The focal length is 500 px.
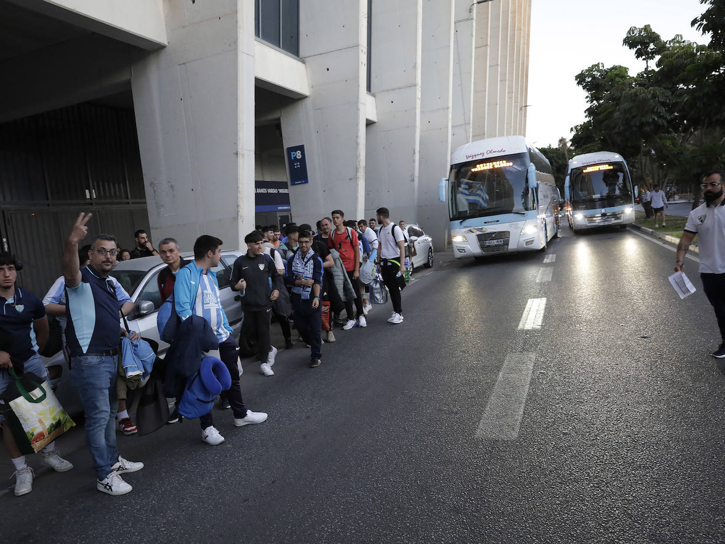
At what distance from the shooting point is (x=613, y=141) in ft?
98.8

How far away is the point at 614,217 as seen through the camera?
20848mm

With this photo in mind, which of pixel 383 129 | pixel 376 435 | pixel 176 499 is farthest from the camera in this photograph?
pixel 383 129

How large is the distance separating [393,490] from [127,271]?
4.74 meters

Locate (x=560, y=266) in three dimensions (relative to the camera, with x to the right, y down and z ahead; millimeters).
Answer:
(4995, -127, 12641)

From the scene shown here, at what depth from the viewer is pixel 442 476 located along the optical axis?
3358 mm

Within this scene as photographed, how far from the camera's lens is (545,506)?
2.92 m

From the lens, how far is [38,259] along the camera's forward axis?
1283 centimetres

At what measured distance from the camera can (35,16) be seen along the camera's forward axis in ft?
31.5

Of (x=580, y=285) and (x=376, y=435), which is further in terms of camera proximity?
(x=580, y=285)

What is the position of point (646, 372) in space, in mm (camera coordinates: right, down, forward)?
(2776, 977, 4905)

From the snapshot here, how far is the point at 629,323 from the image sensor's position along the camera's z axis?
6.65 metres

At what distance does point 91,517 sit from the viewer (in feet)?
10.9

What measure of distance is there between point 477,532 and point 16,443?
3.35 metres

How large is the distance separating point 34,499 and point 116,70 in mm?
10172

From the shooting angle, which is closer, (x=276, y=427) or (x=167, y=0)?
(x=276, y=427)

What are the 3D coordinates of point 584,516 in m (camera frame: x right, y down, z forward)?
(1.24, 1.36, 2.80)

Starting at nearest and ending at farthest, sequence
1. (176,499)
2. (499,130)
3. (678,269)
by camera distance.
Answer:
(176,499), (678,269), (499,130)

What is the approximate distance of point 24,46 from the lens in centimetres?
1103

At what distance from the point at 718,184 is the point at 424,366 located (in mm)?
3433

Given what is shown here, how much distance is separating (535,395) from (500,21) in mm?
38312

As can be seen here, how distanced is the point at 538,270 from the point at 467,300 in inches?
147

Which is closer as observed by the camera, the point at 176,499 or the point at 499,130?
the point at 176,499
